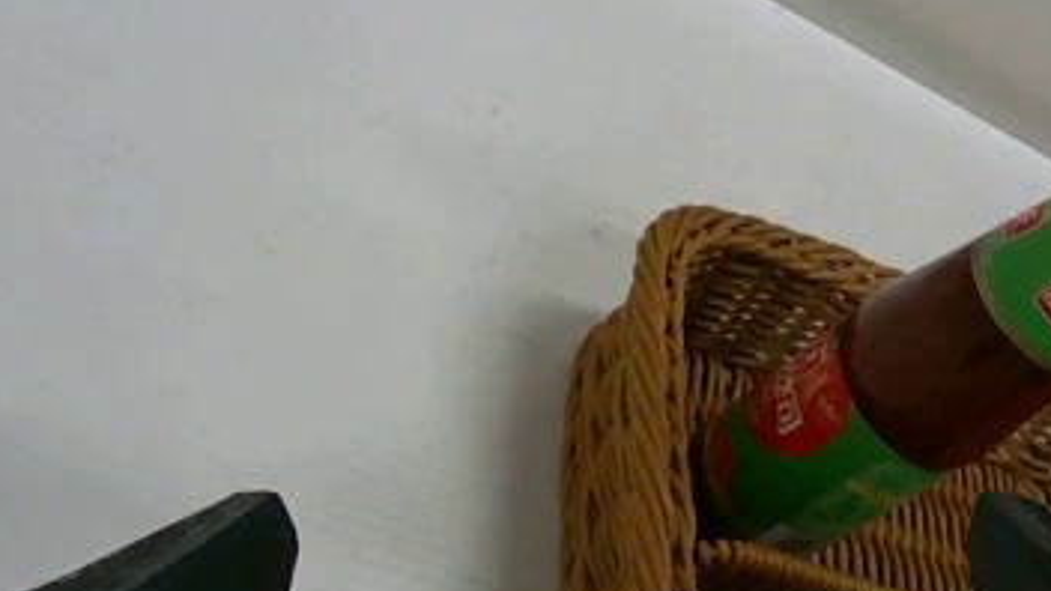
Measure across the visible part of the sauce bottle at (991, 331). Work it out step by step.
Actual size ≈ 4.4 cm
Edges: (938, 261), (1046, 404)
Size in pixels = √((1046 − 938)² + (404 − 261)²) = 179 px
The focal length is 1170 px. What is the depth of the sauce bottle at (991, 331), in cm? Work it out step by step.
Distance from the camera = focal length × actual size ÷ size in pixels = 1170 × 4.4 ÷ 179 = 28.8 cm
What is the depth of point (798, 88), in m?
0.553
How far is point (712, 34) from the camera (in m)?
0.537
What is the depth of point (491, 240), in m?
0.391
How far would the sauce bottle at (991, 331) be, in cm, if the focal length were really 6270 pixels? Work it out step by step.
Distance from the camera = focal length × actual size ÷ size in pixels = 6270 × 4.4 ÷ 179 = 154.1 cm
